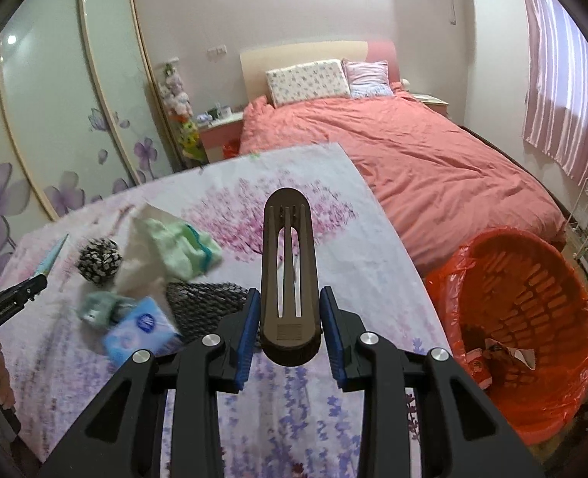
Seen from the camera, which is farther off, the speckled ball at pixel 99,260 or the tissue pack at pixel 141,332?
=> the speckled ball
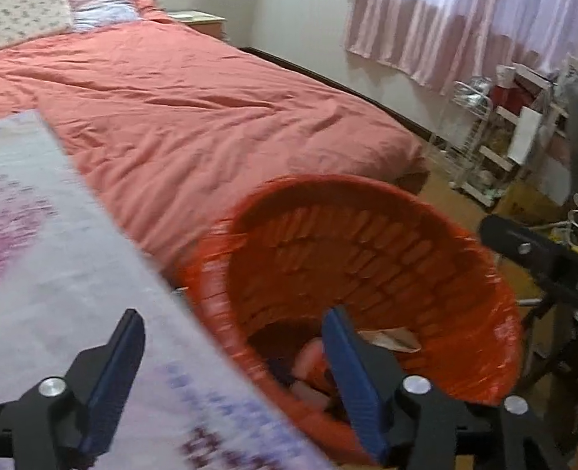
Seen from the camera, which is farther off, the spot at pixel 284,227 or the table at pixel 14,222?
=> the spot at pixel 284,227
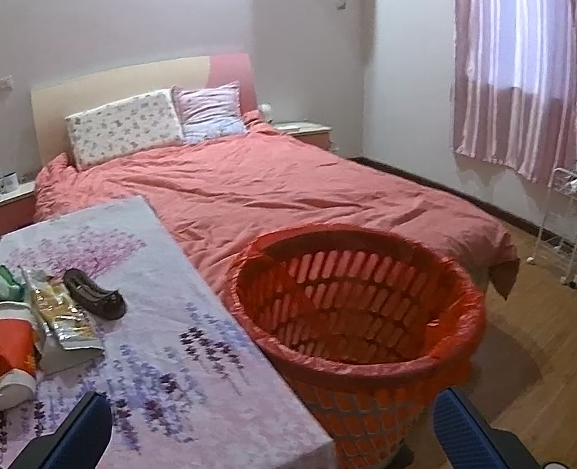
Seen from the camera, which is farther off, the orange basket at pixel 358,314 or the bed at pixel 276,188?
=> the bed
